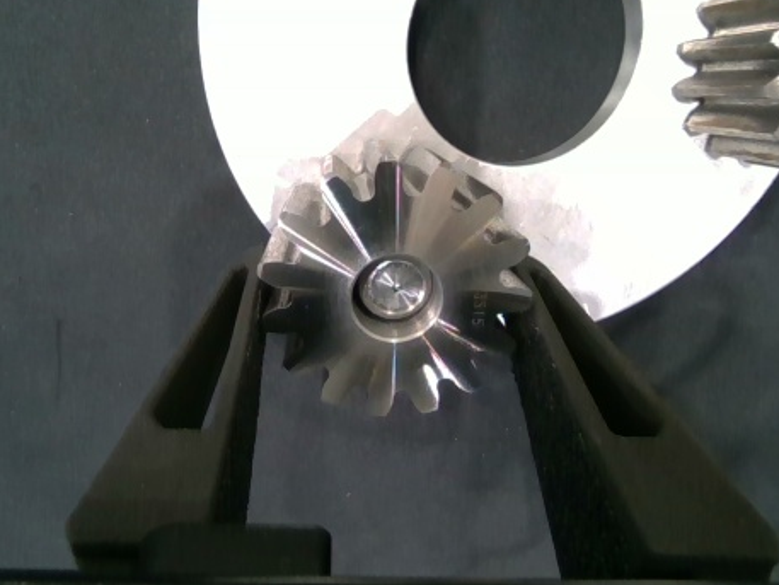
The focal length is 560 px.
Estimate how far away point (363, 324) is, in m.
0.104
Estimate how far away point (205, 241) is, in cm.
13.9
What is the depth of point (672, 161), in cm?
13.0
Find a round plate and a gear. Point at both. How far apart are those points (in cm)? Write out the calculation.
Round plate: at (628, 207), depth ~ 13.4 cm
Gear: at (392, 249), depth ~ 10.1 cm
Offset across the image ~ 6.2 cm
Depth offset = 13.4 - 10.1 = 3.3 cm
Distance = sqrt(offset across the image**2 + depth offset**2) = sqrt(6.2**2 + 3.3**2) = 7.0 cm
